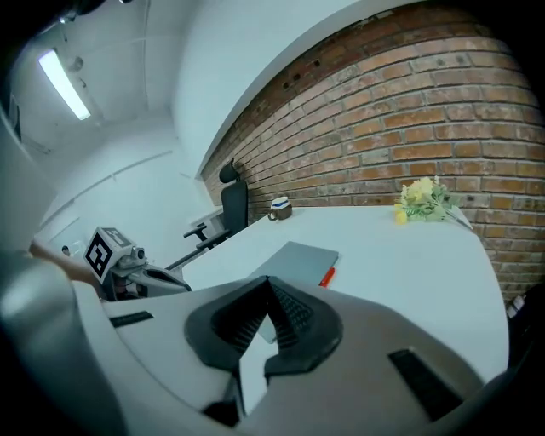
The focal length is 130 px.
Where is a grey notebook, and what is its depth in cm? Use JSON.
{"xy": [298, 262], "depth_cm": 27.3}
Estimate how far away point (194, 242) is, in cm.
240.4
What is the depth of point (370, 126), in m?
0.35
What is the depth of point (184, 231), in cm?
228.1
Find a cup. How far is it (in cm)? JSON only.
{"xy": [281, 208], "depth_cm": 54.9}
